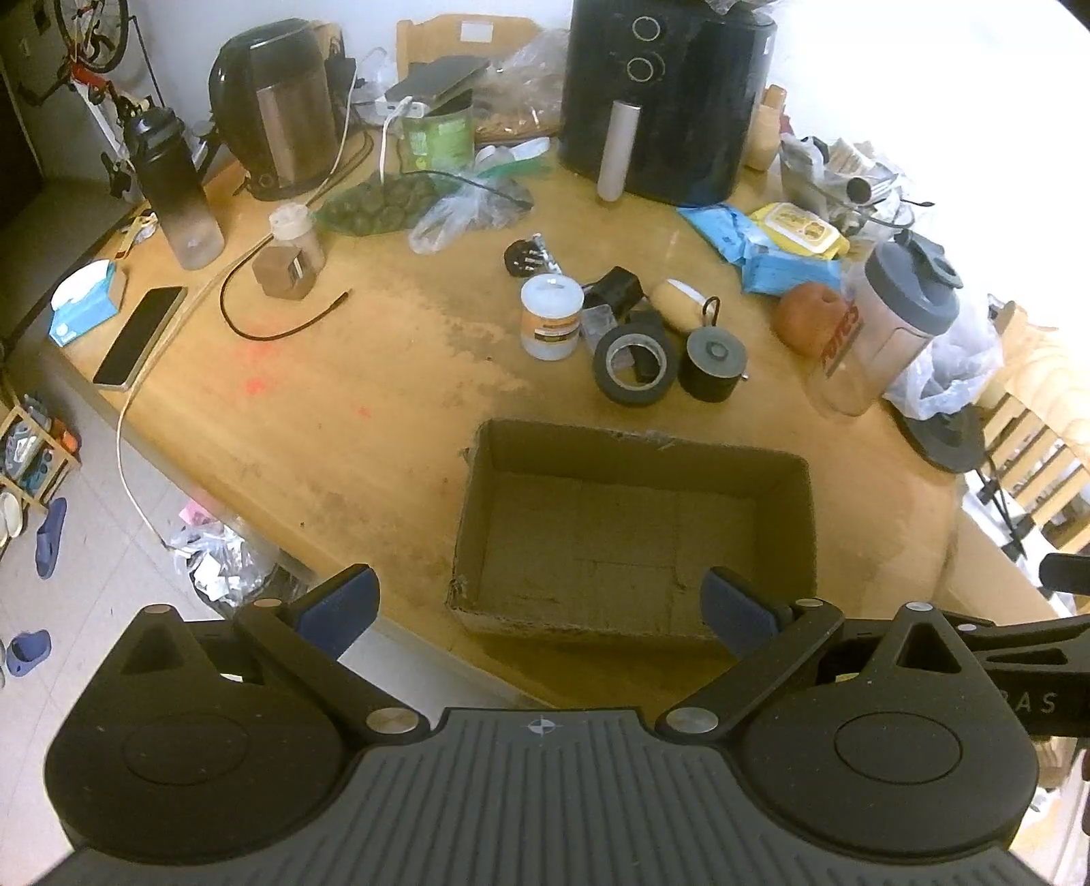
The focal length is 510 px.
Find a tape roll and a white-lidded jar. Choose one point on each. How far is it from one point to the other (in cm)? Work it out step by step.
Tape roll: at (626, 392), depth ~ 41.9 cm
White-lidded jar: at (550, 300), depth ~ 41.5 cm
Offset in the image plane ~ 10.0 cm
Depth offset = 41.9 - 41.5 = 0.4 cm
Straight-line distance = sqrt(offset in the image plane**2 + depth offset**2) = sqrt(10.0**2 + 0.4**2) = 10.0 cm
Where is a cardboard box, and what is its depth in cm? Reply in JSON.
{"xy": [588, 533], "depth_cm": 37.2}
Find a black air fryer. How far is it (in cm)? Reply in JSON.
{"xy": [664, 84], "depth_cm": 45.2}
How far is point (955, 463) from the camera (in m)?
0.41
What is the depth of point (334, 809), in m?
0.04
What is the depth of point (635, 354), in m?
0.44
